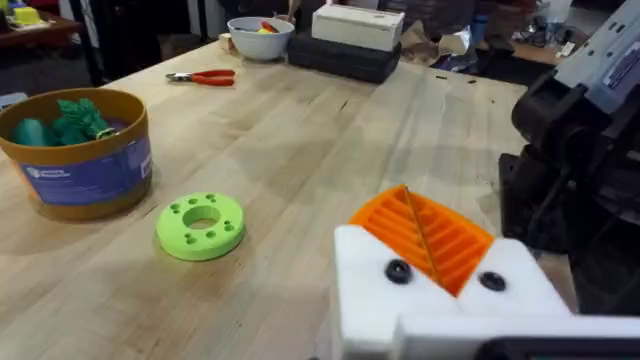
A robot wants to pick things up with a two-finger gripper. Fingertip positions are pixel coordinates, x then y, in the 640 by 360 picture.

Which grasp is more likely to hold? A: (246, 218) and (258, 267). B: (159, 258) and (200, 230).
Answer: B

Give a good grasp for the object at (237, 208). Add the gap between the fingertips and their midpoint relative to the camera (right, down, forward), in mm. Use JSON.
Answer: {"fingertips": [[200, 224], [204, 277]], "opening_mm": 74, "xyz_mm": [-115, 65, 366]}

